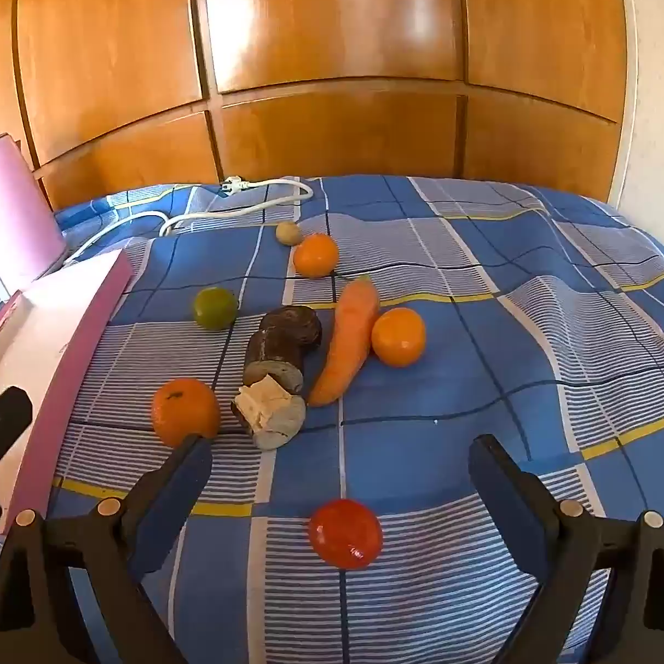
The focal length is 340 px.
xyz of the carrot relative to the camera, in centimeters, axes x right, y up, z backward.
(1.1, 1.9, -21.6)
